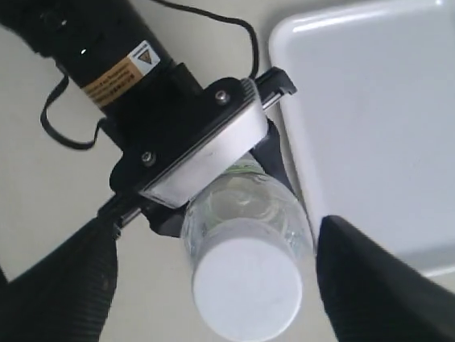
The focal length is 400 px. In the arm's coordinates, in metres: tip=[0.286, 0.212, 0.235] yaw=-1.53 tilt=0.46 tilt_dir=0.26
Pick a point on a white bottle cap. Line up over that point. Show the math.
White bottle cap: at (246, 284)
Going straight down, the gripper lands at: (223, 235)
Gap right in the picture: about 0.008 m
Gap up in the picture: about -0.016 m
Picture right, in the arm's axes = (cos(yaw), sin(yaw)) = (cos(-1.53), sin(-1.53)) = (0.041, -0.999)
Picture up, in the arm's axes = (-sin(yaw), cos(yaw)) = (0.999, 0.041)
Move = gap right * picture right + gap up * picture up = 0.008 * (0.041, -0.999) + (-0.016) * (0.999, 0.041) = (-0.016, -0.009) m
Target = tip + move = (0.286, 0.212) + (-0.016, -0.009) = (0.270, 0.203) m
Length of the move = sqrt((-0.016)^2 + (-0.009)^2) = 0.018 m
Already lined up (within 0.02 m)? 0.018 < 0.02, so yes
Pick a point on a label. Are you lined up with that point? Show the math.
Label: at (142, 60)
Going straight down, the gripper lands at: (223, 235)
Gap right in the picture: about -0.053 m
Gap up in the picture: about 0.086 m
Picture right, in the arm's axes = (cos(yaw), sin(yaw)) = (cos(-1.53), sin(-1.53)) = (0.041, -0.999)
Picture up, in the arm's axes = (-sin(yaw), cos(yaw)) = (0.999, 0.041)
Move = gap right * picture right + gap up * picture up = -0.053 * (0.041, -0.999) + 0.086 * (0.999, 0.041) = (0.084, 0.056) m
Target = tip + move = (0.286, 0.212) + (0.084, 0.056) = (0.370, 0.268) m
Length of the move = sqrt(0.084^2 + 0.056^2) = 0.101 m
Lined up (within 0.02 m)? 0.101 >= 0.02, so no
